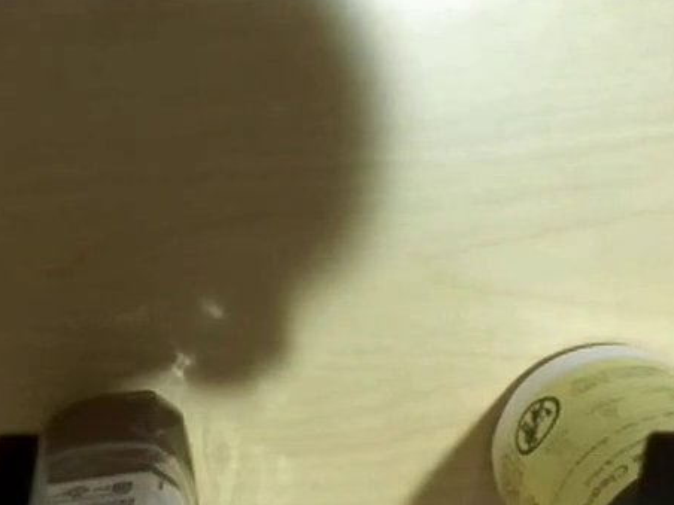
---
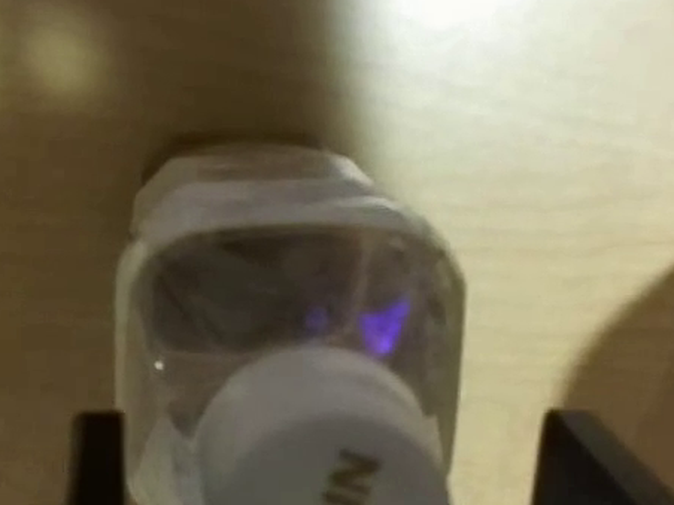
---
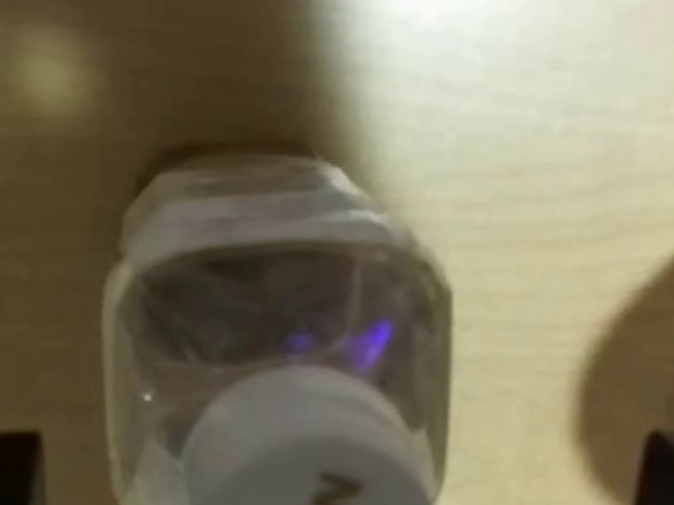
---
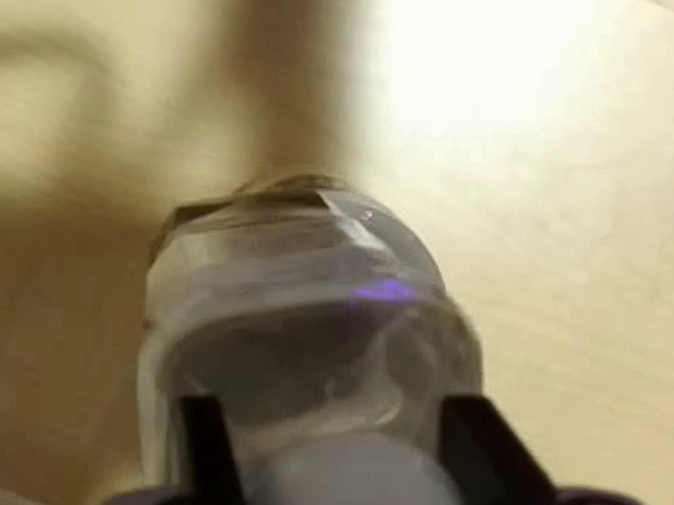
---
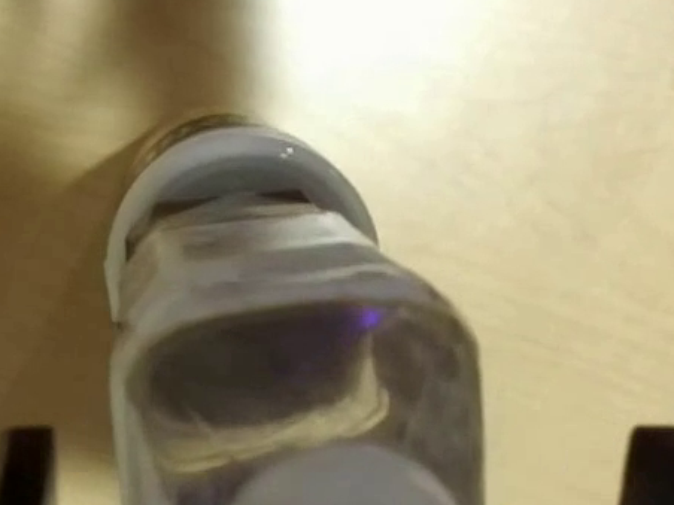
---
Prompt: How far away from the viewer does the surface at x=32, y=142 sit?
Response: 52.2 centimetres.

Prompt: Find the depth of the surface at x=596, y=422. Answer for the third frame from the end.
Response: 37.0 centimetres.

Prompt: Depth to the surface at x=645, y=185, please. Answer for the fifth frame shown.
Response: 57.6 centimetres.

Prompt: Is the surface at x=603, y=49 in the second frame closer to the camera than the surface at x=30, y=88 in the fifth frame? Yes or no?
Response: Yes.

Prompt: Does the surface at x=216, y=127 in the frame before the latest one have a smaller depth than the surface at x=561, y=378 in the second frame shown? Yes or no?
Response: No.

